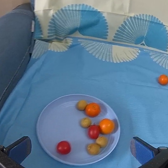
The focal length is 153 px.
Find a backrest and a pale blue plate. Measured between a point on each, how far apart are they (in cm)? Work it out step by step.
Backrest: pixel (116, 5), depth ~ 51.1 cm
Pale blue plate: pixel (49, 124), depth ~ 36.2 cm
Offset in the image plane ~ 49.0 cm
Depth offset = 51.1 - 36.2 = 14.9 cm
Total distance = sqrt(offset in the image plane**2 + depth offset**2) = sqrt(49.0**2 + 14.9**2) = 51.2 cm
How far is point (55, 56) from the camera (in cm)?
54.4
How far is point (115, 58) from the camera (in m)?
0.564
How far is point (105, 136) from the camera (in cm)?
35.0
